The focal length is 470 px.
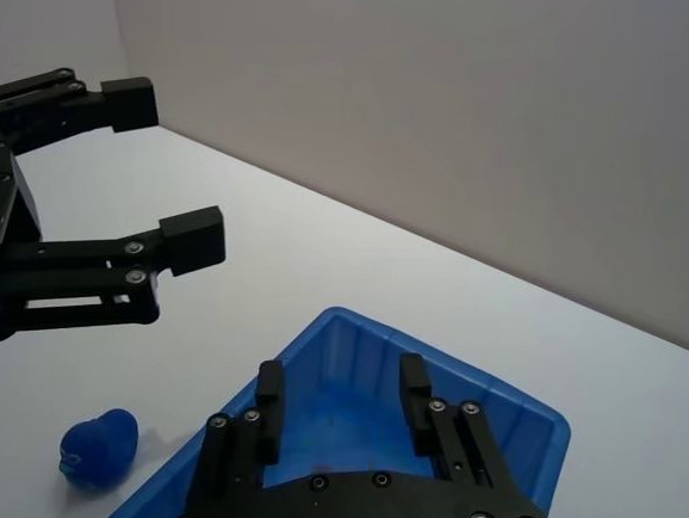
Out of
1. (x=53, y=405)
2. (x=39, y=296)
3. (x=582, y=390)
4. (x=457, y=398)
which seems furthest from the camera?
(x=582, y=390)

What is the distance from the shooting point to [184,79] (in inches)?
28.23

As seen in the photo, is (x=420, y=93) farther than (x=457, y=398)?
Yes

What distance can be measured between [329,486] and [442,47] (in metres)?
0.464

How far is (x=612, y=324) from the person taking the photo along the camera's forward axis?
0.481 m

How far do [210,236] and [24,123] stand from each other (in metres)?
0.087

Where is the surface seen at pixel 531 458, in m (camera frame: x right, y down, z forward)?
(0.119, 0.127, 0.303)

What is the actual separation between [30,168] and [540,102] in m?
0.657

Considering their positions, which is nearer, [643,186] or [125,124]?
[125,124]

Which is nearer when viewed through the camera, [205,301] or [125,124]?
[125,124]

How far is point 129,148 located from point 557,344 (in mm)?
645

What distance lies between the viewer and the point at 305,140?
63.4 centimetres

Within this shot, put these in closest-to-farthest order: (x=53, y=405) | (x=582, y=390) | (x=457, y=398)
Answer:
(x=457, y=398)
(x=53, y=405)
(x=582, y=390)

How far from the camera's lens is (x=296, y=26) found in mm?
563

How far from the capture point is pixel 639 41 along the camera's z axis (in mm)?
385

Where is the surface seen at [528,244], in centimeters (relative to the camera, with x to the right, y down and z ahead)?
(20.1, -1.6, 51.8)

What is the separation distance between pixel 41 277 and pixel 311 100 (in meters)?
0.522

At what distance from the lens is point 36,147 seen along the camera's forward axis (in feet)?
0.557

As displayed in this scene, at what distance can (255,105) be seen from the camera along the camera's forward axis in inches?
25.83

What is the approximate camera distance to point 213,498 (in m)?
0.116

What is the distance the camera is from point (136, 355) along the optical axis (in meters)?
0.397

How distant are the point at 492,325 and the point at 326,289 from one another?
6.66 inches

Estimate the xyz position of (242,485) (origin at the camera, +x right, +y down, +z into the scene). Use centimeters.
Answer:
(-2.7, 5.9, 12.1)
